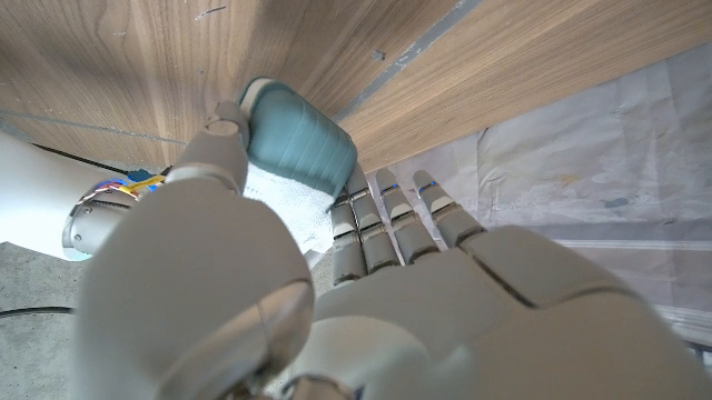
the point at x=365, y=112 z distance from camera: 41.1 cm.
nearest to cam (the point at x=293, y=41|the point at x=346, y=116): The point at x=293, y=41.
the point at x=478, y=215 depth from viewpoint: 46.6 cm.
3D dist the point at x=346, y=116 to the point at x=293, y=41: 16.5 cm.
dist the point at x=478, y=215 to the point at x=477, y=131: 15.1 cm.
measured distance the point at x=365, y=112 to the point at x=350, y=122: 3.9 cm.
